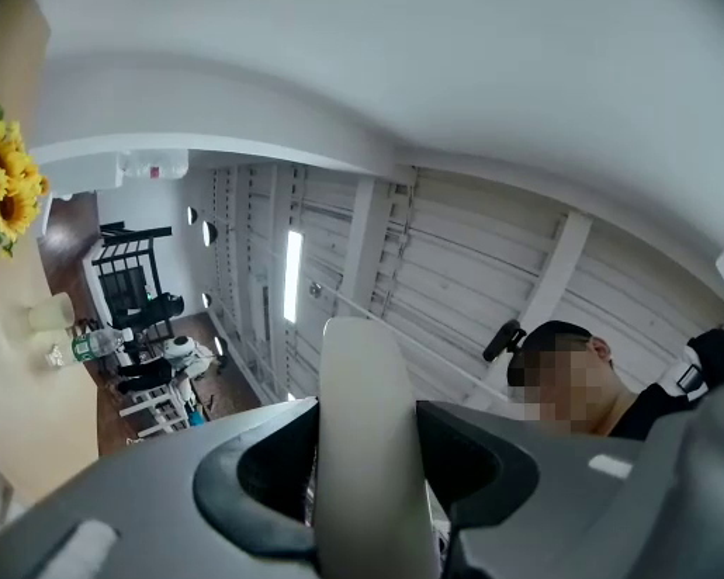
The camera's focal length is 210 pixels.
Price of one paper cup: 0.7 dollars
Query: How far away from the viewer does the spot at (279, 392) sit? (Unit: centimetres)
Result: 492 centimetres.
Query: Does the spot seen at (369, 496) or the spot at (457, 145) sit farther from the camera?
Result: The spot at (457, 145).
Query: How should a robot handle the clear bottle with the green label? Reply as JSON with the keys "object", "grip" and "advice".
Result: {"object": "clear bottle with green label", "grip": "gentle", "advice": "Hold it around the middle without squeezing hard, and keep it upright."}
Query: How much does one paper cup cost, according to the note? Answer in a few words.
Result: 0.7 dollars
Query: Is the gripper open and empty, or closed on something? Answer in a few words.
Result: Closed on a pale object
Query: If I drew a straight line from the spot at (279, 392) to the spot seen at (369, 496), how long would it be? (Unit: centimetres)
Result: 592 centimetres.
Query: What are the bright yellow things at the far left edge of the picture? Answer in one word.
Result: Sunflowers
